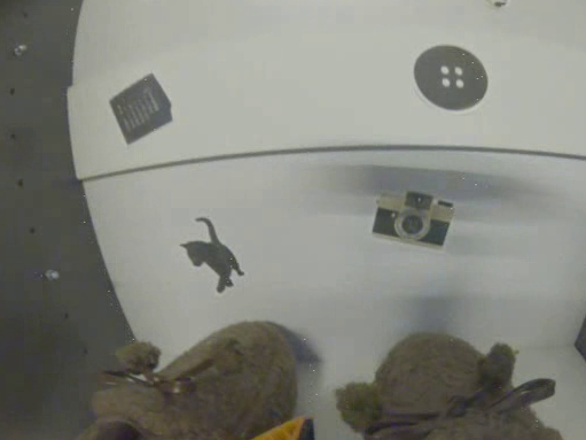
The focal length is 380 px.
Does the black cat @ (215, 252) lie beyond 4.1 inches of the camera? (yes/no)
yes
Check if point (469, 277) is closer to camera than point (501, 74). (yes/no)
no
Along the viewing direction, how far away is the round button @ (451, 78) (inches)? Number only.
6.9
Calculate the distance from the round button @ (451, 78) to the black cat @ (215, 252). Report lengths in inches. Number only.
7.0
